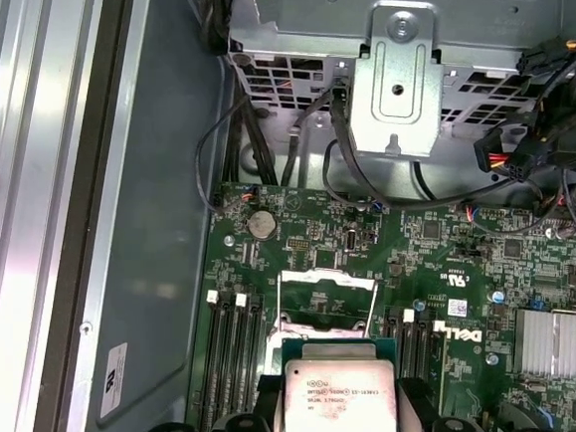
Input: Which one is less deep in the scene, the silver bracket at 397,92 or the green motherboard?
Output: silver bracket
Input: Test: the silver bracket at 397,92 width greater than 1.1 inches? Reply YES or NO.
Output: YES
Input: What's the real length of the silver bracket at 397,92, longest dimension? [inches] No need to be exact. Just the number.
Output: 3
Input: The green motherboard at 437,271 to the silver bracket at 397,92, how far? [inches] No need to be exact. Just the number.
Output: 5
